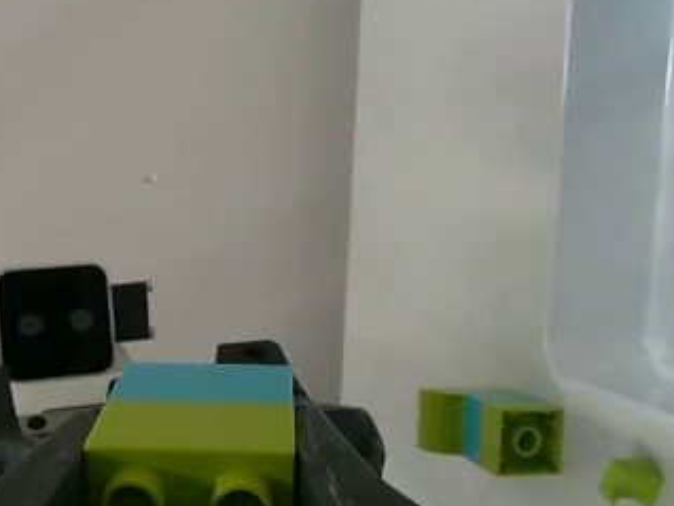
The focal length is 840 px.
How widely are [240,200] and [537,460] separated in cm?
42.9

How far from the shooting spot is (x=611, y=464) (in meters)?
0.330

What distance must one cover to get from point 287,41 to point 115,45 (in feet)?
0.493

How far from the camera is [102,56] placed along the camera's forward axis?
0.707 m

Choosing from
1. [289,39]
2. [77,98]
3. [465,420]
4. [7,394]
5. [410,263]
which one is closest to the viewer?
[7,394]

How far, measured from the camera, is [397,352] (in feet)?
1.959

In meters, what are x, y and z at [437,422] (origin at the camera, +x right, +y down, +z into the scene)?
(0.049, 0.084, 0.421)

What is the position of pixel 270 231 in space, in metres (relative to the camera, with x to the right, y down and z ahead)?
(-0.062, -0.019, 0.766)

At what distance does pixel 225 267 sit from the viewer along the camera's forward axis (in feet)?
2.482

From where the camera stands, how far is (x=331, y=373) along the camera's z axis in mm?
799

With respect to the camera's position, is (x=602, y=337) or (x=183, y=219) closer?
(x=602, y=337)

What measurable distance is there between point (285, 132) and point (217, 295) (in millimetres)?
159

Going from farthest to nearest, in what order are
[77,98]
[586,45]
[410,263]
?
[77,98]
[410,263]
[586,45]

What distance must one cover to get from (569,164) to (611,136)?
1.9cm

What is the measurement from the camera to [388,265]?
0.622m

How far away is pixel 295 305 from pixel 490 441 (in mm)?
406

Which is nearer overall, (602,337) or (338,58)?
(602,337)

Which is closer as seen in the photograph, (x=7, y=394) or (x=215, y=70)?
(x=7, y=394)

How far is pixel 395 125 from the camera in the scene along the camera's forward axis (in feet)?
2.023

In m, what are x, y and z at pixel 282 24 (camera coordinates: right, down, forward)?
(-0.049, -0.200, 0.750)

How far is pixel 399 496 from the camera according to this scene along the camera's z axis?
3.91 inches

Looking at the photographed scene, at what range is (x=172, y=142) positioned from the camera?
73.2cm

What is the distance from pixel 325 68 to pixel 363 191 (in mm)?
145
